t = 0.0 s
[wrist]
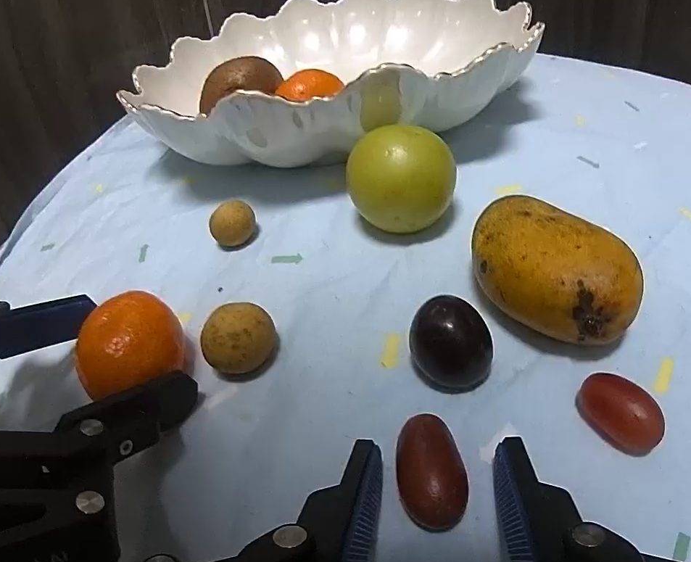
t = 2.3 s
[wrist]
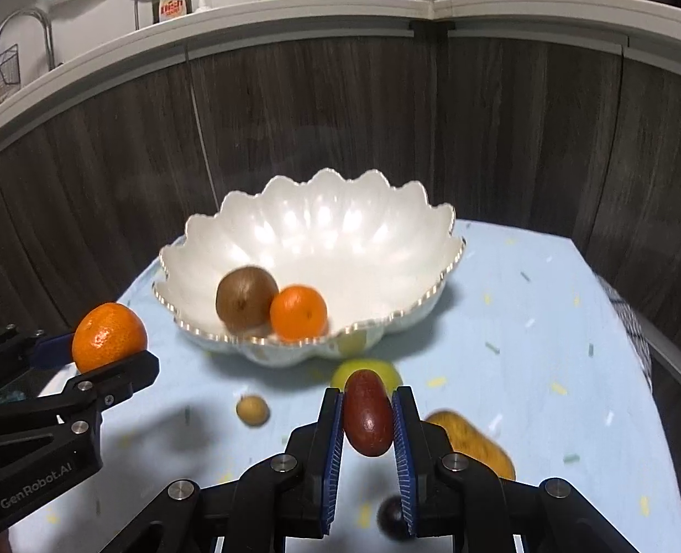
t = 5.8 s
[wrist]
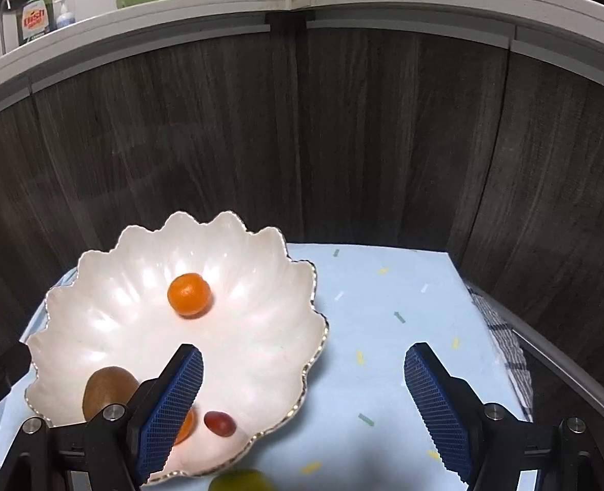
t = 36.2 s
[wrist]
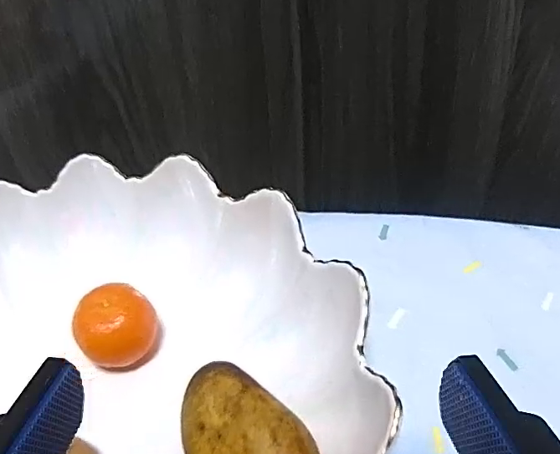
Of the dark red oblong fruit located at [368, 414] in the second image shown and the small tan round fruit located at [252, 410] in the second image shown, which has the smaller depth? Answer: the dark red oblong fruit
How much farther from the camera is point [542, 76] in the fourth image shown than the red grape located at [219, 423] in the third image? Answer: 12.6 cm
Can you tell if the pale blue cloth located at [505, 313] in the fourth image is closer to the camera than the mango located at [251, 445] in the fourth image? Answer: no
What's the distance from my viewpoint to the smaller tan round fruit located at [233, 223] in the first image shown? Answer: ~20.6 cm
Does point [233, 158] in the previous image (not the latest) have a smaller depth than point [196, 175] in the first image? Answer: no
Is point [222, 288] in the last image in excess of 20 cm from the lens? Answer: yes
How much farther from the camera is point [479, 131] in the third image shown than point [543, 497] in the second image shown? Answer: 24.8 cm
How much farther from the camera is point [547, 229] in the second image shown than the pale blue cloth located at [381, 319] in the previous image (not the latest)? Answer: 14.0 cm
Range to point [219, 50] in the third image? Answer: ~42.4 cm
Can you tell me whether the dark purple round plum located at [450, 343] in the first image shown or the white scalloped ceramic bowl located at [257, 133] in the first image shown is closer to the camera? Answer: the dark purple round plum
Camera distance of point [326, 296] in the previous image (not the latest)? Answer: ~33.4 cm
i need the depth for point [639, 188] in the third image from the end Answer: ~27.4 cm
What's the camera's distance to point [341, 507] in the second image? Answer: ~16.9 cm
